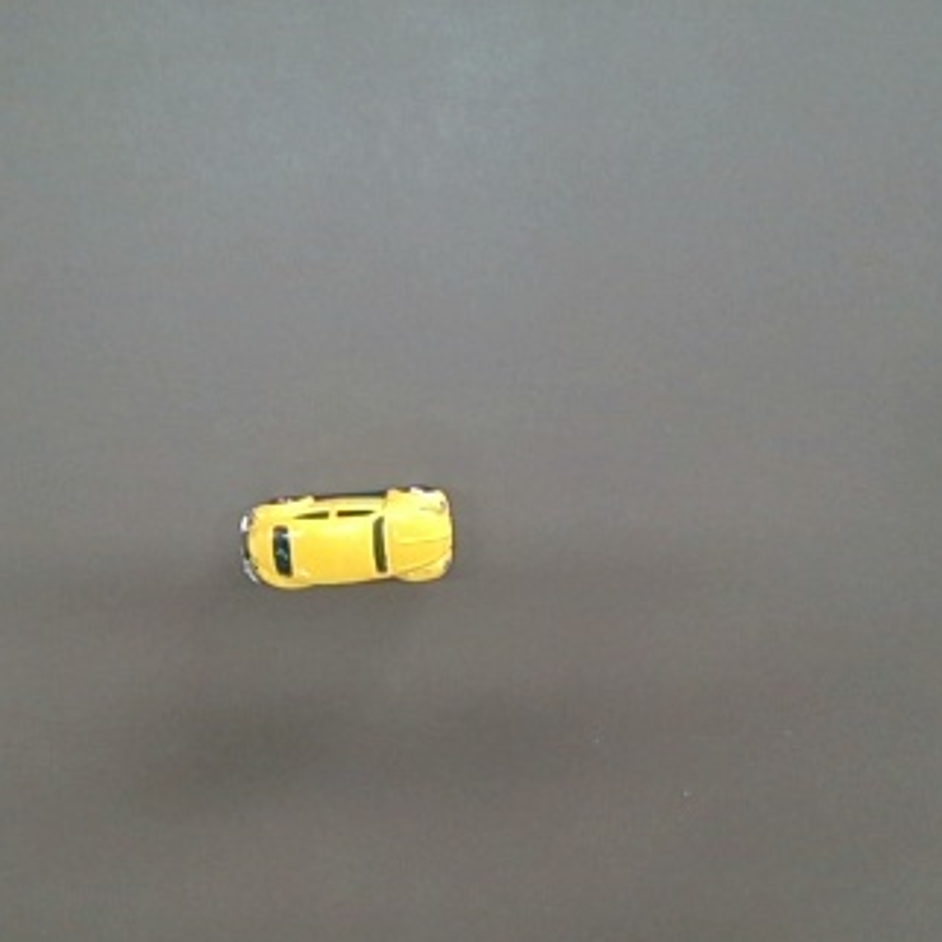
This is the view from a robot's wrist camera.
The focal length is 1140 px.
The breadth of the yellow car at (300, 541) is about 4.4cm.
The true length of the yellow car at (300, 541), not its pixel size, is 10.6cm.
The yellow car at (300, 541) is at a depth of 57.7cm.
